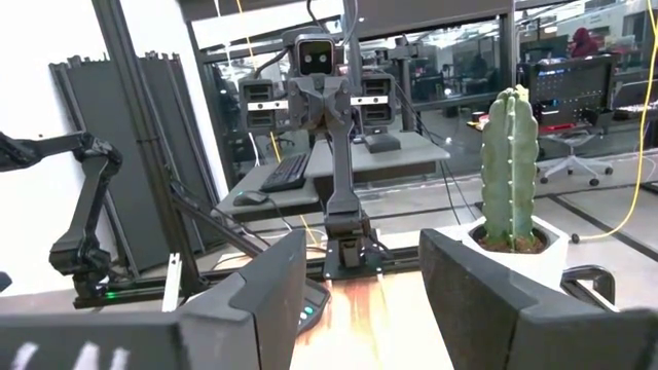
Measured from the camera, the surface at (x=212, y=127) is 11.7ft away.
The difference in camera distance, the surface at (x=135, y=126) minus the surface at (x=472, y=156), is -10.0ft.
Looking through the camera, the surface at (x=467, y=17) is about 10.8ft away.
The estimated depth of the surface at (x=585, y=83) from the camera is 6.5ft.
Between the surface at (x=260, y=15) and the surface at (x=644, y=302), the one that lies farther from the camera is the surface at (x=260, y=15).
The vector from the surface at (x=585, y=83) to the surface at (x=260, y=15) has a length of 9.5ft.
